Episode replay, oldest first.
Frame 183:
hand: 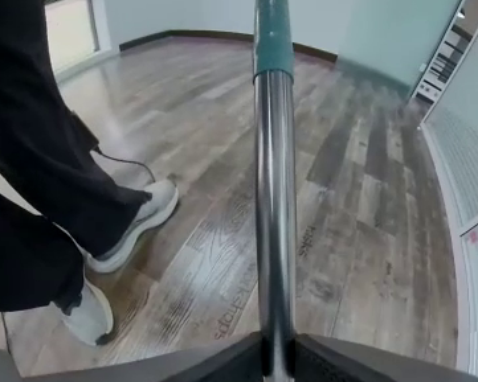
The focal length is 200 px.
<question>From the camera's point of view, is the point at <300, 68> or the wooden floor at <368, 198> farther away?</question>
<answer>The point at <300, 68></answer>
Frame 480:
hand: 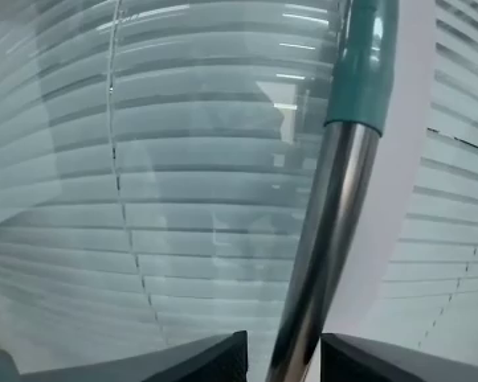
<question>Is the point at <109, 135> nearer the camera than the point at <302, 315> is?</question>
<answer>No</answer>
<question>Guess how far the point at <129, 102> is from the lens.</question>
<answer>Approx. 13.0 cm</answer>
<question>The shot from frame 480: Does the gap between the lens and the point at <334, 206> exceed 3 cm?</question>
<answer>Yes</answer>
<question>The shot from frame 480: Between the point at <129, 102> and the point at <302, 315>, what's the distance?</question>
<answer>Approx. 16.3 cm</answer>
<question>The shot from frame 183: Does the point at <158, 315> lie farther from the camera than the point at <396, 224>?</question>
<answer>No</answer>
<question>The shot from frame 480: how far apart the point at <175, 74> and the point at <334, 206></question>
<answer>Approx. 12.1 cm</answer>
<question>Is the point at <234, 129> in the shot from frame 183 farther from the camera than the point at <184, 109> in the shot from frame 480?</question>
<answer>Yes</answer>
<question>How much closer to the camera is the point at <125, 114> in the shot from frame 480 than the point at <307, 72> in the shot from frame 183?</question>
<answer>137.0 cm</answer>
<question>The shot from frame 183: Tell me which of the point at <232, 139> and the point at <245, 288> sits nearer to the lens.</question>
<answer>The point at <245, 288></answer>
